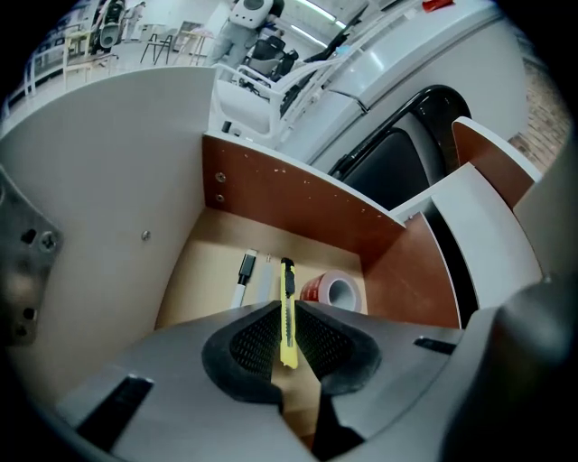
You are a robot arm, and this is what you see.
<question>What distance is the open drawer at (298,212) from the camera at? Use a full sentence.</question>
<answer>The z-distance from the camera to the open drawer at (298,212) is 16.6cm.</answer>
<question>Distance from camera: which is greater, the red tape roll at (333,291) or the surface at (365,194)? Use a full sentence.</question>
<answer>Ranking the red tape roll at (333,291) and the surface at (365,194) by depth, the farther comes out as the surface at (365,194).</answer>
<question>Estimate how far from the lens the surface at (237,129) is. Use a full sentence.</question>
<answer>From the lens, the surface at (237,129) is about 60.2cm away.</answer>
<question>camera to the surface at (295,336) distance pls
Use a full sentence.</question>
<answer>The z-distance from the camera to the surface at (295,336) is 9.7cm.</answer>
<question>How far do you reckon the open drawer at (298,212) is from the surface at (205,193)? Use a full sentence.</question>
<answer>The open drawer at (298,212) and the surface at (205,193) are 11.6cm apart.</answer>
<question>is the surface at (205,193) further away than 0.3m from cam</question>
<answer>nope</answer>
